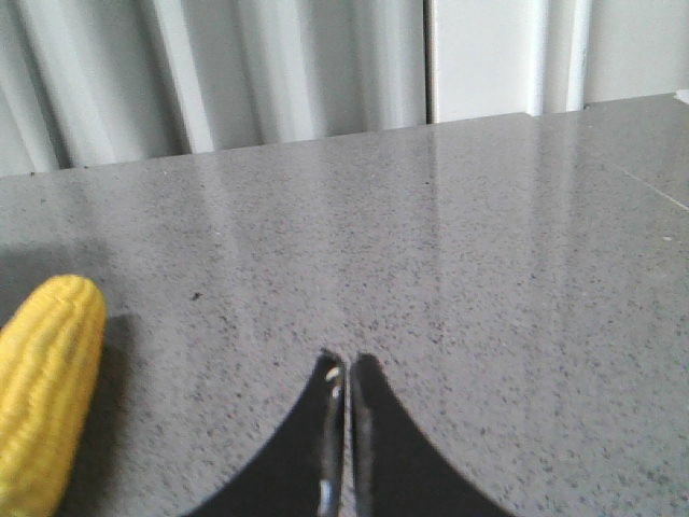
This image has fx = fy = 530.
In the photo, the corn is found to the left of the gripper.
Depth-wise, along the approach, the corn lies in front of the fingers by 10.8 centimeters.
